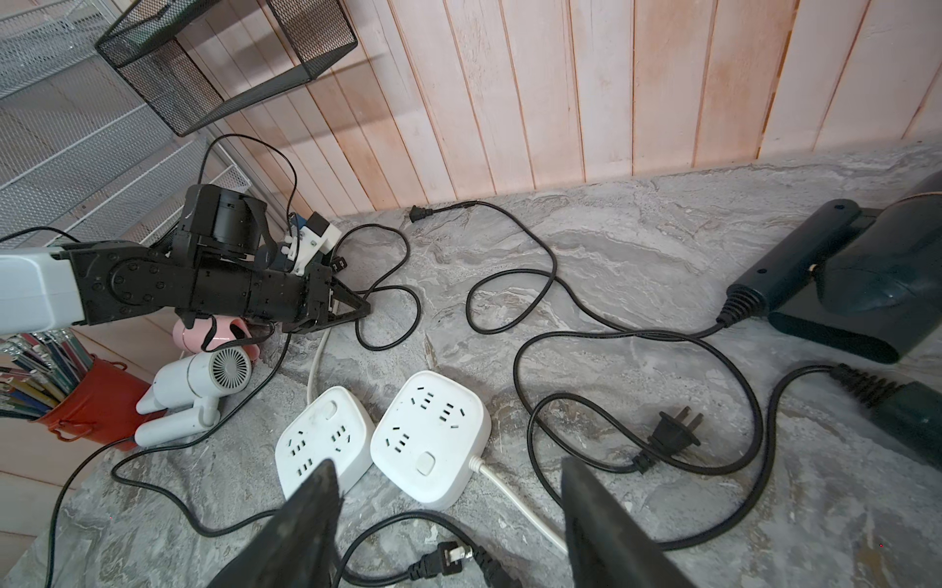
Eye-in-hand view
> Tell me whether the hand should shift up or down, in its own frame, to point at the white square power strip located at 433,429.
For pointing at the white square power strip located at 433,429, the required vertical shift in the end effector's frame is down.
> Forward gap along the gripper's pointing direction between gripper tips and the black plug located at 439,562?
Along where the gripper points, the separation between its tips and the black plug located at 439,562 is 7.5cm.
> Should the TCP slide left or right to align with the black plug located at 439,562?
To reach the black plug located at 439,562, the hand has to go left.
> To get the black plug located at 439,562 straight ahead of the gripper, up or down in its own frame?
For pointing at the black plug located at 439,562, the required vertical shift in the end effector's frame is down.
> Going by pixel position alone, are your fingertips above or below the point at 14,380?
The fingertips appear below the point at 14,380 in the picture.
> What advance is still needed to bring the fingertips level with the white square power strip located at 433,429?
In the pointing direction, the distance still to close between the jaws and the white square power strip located at 433,429 is 15.6cm.
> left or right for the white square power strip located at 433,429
Aligning the TCP with the white square power strip located at 433,429 requires a shift to the left.
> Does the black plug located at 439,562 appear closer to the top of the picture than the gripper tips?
No.
